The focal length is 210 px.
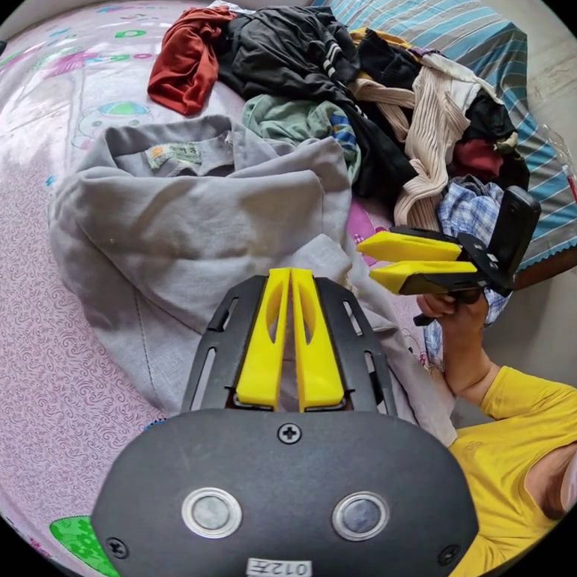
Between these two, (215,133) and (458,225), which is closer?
(215,133)

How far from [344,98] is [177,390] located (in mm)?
437

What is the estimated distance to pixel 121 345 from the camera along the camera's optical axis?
0.12 m

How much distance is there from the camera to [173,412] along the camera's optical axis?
0.13m

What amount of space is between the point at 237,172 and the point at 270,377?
6.96 inches

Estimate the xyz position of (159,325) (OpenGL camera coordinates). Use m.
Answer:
(-0.095, -0.029, -0.139)

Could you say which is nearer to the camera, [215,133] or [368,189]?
[215,133]

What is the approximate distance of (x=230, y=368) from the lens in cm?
7.1

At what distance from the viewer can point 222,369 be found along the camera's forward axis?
2.76 inches

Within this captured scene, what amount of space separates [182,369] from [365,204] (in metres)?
0.33

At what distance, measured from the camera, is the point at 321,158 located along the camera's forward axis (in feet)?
0.65

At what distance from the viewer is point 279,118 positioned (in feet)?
0.82

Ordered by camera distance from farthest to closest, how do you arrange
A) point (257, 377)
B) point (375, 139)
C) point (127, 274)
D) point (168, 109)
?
point (375, 139) → point (168, 109) → point (127, 274) → point (257, 377)

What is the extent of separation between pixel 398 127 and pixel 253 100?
0.34 meters

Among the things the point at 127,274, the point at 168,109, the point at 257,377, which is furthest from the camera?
the point at 168,109

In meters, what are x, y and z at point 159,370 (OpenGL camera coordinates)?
(-0.094, -0.062, -0.132)

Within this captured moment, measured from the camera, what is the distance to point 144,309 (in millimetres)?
133

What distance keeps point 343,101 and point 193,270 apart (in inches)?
13.59

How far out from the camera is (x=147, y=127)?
5.54 inches

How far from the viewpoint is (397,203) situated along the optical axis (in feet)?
1.06

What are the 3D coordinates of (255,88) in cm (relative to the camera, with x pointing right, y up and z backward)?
(-4.8, 30.5, -23.0)

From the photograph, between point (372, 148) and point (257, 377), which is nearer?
point (257, 377)
